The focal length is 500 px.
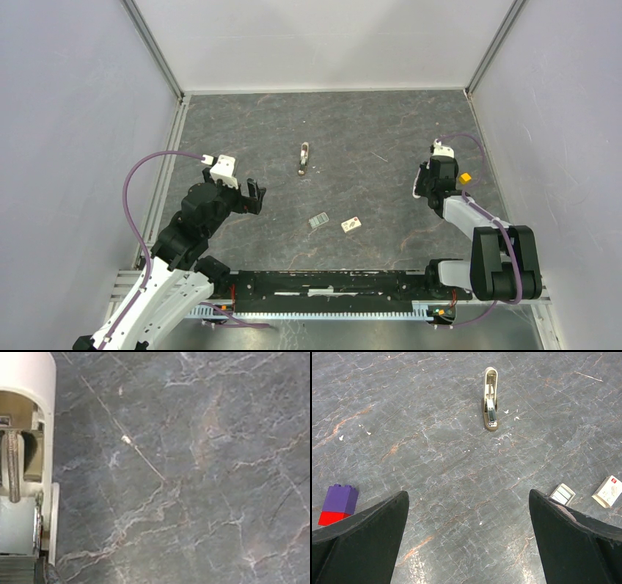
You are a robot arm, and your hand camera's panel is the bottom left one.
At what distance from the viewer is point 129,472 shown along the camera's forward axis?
0.175 meters

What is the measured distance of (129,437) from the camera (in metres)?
0.175

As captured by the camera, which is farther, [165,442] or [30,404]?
[165,442]

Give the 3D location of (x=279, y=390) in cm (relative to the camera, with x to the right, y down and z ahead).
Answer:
(4.0, -2.5, 18.6)

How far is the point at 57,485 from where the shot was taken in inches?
6.08

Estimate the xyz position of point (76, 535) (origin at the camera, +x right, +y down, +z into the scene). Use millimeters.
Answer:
(-27, 23, 170)

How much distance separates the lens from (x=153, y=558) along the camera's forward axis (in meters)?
0.175

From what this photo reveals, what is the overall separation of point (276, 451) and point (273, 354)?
3.2cm

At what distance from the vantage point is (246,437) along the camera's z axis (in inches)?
7.20

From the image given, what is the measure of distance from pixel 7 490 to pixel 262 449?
9.0 cm

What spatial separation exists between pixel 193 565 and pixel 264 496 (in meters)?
0.033

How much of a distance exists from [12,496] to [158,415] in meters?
0.061

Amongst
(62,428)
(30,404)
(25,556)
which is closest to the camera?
(30,404)

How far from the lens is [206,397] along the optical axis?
18.1 cm

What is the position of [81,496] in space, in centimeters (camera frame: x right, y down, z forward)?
(-2.5, 1.0, 17.1)

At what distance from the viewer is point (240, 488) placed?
0.597 ft

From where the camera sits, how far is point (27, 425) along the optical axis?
0.396 feet

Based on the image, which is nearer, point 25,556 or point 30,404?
point 30,404

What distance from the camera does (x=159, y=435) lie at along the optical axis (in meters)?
0.177

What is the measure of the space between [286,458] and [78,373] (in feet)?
0.250

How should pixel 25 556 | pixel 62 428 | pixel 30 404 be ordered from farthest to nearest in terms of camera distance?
pixel 62 428 > pixel 25 556 > pixel 30 404

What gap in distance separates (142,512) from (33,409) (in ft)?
0.224
